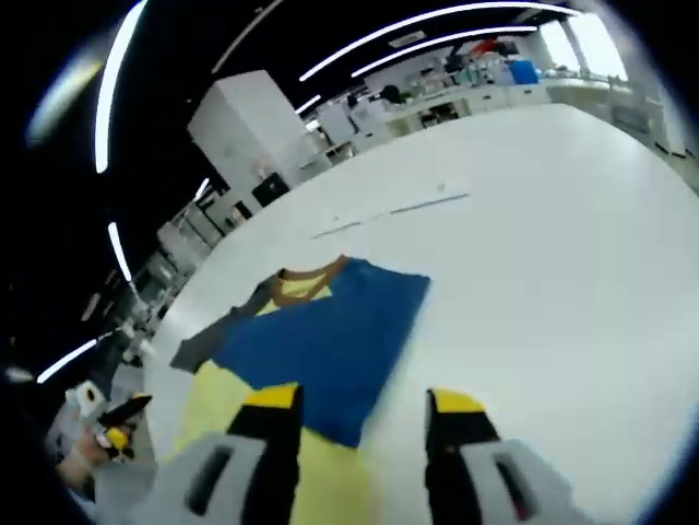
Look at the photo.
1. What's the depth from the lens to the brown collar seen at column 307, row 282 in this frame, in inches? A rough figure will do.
I'd estimate 12 inches.
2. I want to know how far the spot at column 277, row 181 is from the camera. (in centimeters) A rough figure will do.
Roughly 227 centimeters from the viewpoint.
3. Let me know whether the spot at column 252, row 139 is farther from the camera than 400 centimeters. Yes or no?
no
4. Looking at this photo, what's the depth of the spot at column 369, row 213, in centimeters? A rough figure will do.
It's roughly 37 centimeters from the lens.
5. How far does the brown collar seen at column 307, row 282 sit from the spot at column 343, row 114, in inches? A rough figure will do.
About 87 inches.
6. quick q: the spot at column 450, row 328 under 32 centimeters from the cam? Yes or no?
yes
